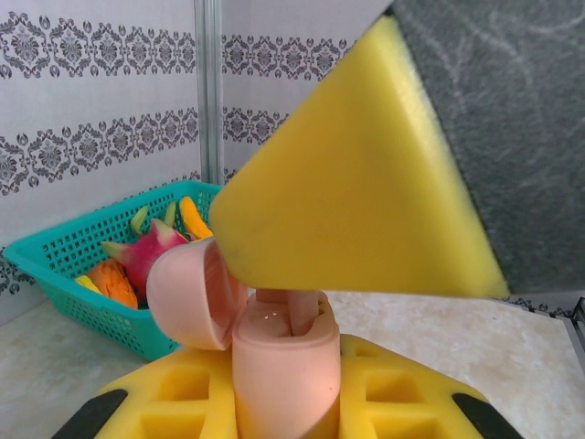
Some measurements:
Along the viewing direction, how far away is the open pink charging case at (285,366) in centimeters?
5.8
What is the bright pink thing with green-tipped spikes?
a dragon fruit
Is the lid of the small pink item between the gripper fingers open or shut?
open
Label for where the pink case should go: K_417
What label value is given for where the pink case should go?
K_417
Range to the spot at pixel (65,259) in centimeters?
51.5
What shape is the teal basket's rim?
The teal basket has a roughly rectangular rim.
